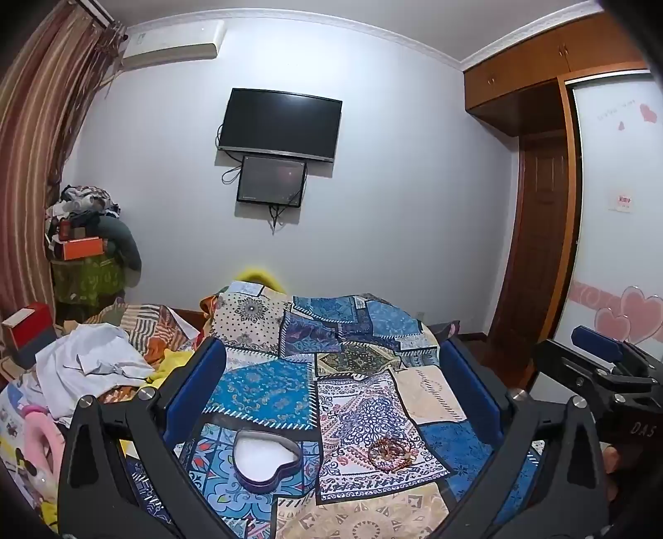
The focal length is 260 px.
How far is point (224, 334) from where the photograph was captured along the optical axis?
27.25 inches

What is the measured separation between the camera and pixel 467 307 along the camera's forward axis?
2027mm

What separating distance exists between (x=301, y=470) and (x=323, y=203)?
4.863 feet

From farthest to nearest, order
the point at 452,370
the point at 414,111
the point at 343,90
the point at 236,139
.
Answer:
the point at 414,111 → the point at 343,90 → the point at 236,139 → the point at 452,370

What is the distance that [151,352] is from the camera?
743 mm

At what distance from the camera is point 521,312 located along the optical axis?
167.2 cm

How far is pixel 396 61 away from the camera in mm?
1442

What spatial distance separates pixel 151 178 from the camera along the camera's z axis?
4.268 feet

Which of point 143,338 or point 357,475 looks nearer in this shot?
point 357,475

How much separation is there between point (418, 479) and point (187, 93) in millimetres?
2069

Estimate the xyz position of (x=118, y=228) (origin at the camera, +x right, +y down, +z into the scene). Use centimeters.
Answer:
(-130.4, -23.5, 113.1)

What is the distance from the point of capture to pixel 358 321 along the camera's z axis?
93.9 centimetres

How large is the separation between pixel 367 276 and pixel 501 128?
73.50 inches

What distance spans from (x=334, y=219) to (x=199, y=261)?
92.5 cm

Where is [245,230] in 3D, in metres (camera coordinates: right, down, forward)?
(-0.544, -0.229, 1.524)

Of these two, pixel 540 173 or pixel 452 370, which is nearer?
pixel 452 370

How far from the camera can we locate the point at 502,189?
1852 millimetres
